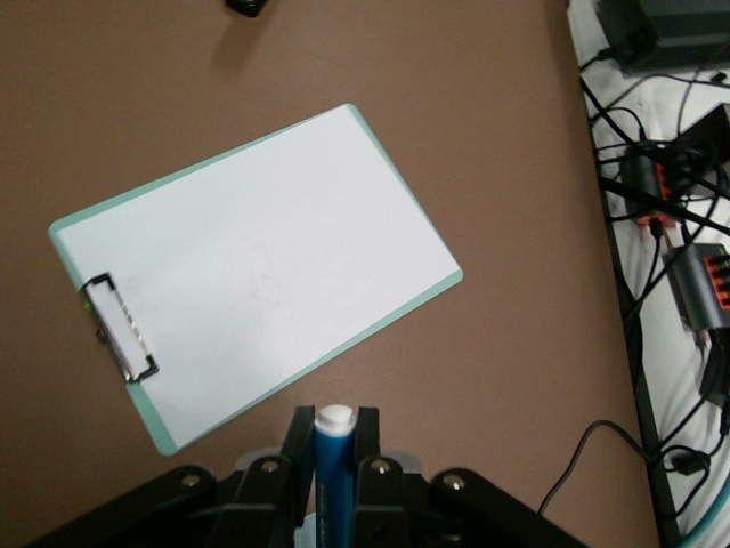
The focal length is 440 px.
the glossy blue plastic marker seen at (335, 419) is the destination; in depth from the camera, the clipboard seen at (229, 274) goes closer
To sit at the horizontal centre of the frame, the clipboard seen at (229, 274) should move right.
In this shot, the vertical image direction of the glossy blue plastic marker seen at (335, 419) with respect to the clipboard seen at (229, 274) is down.
